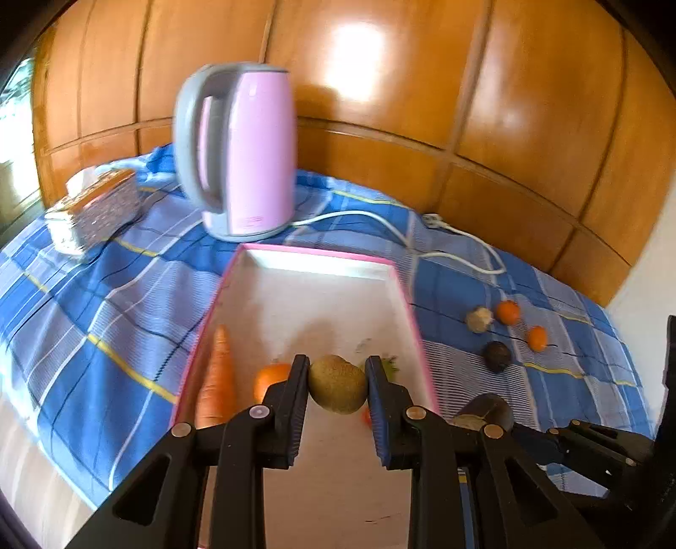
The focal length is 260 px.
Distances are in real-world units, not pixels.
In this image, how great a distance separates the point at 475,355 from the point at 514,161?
0.41m

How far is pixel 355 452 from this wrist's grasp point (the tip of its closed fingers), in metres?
0.10

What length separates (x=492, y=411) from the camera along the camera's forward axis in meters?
0.11

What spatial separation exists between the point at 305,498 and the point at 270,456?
0.12 metres

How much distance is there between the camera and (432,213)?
1.620ft

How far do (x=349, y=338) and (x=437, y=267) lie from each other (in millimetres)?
188

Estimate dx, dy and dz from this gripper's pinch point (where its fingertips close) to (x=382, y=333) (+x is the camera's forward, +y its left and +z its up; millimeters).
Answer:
(133, -49, -6)

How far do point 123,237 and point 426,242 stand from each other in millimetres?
532

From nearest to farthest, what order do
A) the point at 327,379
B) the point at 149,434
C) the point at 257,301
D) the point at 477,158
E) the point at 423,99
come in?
the point at 327,379
the point at 149,434
the point at 257,301
the point at 423,99
the point at 477,158

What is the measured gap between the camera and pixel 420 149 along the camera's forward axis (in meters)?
0.43

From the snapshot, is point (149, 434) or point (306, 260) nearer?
point (149, 434)

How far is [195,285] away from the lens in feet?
0.88

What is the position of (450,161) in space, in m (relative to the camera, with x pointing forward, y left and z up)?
(0.427, -0.225, 0.262)

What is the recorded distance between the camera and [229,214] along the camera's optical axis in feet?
1.02

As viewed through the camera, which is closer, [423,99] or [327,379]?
[327,379]

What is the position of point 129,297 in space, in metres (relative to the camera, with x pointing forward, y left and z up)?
(0.235, 0.242, -0.003)

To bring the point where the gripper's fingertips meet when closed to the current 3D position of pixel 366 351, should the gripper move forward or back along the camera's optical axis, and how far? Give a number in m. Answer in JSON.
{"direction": "forward", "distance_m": 0.114}

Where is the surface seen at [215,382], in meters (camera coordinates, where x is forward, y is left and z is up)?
(0.168, 0.088, -0.065)

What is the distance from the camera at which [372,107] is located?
387 mm

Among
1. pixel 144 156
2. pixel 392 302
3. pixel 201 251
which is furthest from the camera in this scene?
pixel 144 156

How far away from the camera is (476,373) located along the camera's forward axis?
254 millimetres

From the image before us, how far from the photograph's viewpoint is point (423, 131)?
0.40m

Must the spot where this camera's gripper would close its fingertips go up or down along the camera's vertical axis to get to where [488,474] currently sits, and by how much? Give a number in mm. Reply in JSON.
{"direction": "down", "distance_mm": 16}

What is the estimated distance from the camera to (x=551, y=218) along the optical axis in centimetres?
43.0

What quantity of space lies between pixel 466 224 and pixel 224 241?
18.77 inches

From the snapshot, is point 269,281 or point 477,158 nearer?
point 269,281

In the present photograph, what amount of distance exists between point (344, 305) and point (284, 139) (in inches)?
8.81
